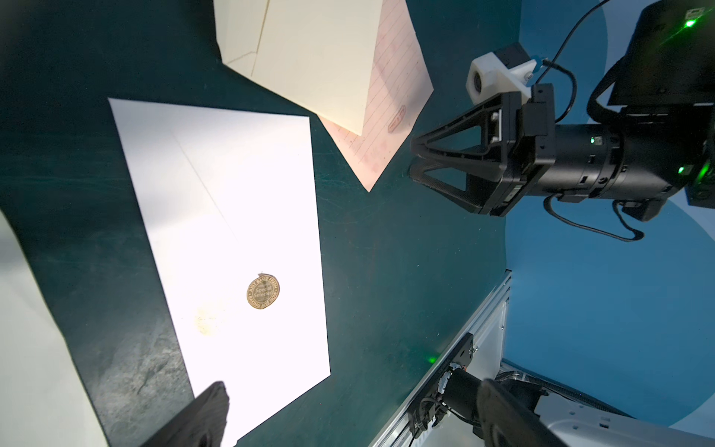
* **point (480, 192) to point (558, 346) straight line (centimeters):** 57.9
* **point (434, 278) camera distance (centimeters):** 35.5
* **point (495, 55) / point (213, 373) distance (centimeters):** 34.3
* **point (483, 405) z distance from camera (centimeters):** 8.8
